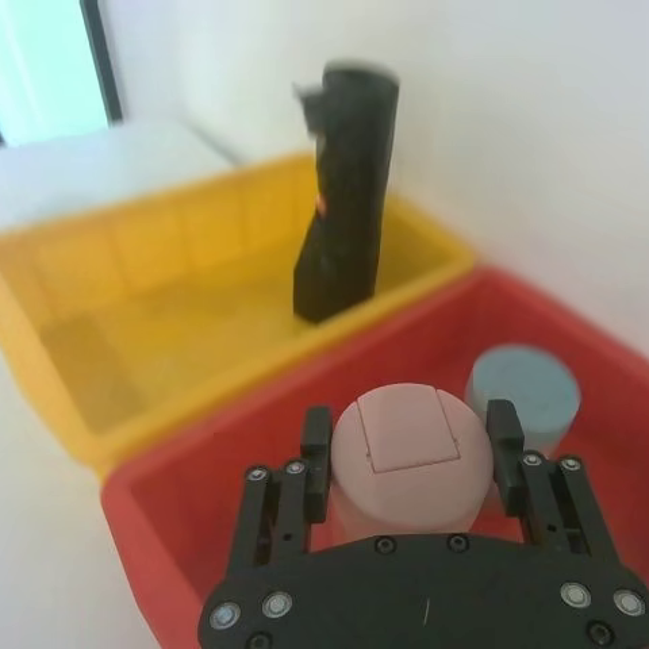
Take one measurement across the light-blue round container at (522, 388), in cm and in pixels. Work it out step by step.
True span: about 4.9 cm
Edges: (476, 360), (573, 421)
Apparent span = sqrt((573 - 476)^2 + (421 - 360)^2) = 115 px
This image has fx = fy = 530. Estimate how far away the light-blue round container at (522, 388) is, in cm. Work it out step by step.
Distance = focal length * true span / apparent span = 530 * 4.9 / 115 = 22.6 cm
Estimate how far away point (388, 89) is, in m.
0.27
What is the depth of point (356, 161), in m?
0.28
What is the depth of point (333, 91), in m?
0.27
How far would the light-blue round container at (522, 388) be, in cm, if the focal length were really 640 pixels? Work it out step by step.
Distance = focal length * true span / apparent span = 640 * 4.9 / 115 = 27.3 cm
